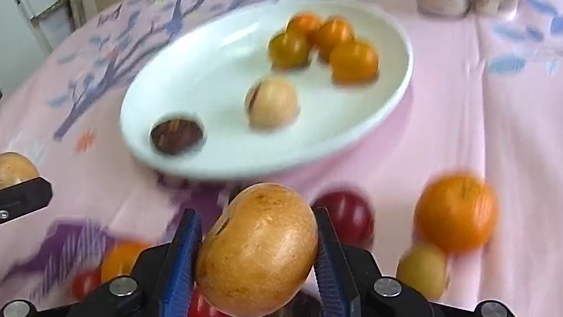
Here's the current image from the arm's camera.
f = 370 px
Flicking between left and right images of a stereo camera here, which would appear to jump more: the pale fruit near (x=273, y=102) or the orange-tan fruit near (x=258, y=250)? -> The orange-tan fruit
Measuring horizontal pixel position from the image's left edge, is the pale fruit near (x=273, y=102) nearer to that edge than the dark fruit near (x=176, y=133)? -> No
